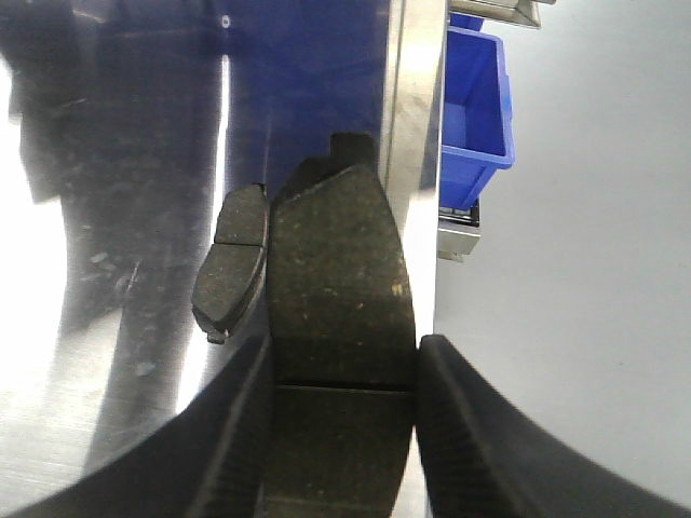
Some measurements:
Input: What's the spatial distance between the surface at x=262, y=27 and the surface at x=525, y=241? No need to be exact.
Output: about 104 centimeters
Input: Hey, which is nearer the camera, the surface at x=162, y=477 or the surface at x=262, y=27?
Output: the surface at x=162, y=477
Input: Tell me the distance from the viewpoint to the surface at x=83, y=390. No need to be exact.
Output: about 29 centimeters
Input: depth of the surface at x=412, y=29
No need to be exact.
Output: about 48 centimeters
Input: If I'm looking through this camera, how far away is the surface at x=354, y=43? No need to be exact.
Output: about 47 centimeters
Input: Give the 3D distance separating the surface at x=412, y=29 and the surface at x=162, y=477. No need to be exact.
Output: about 47 centimeters
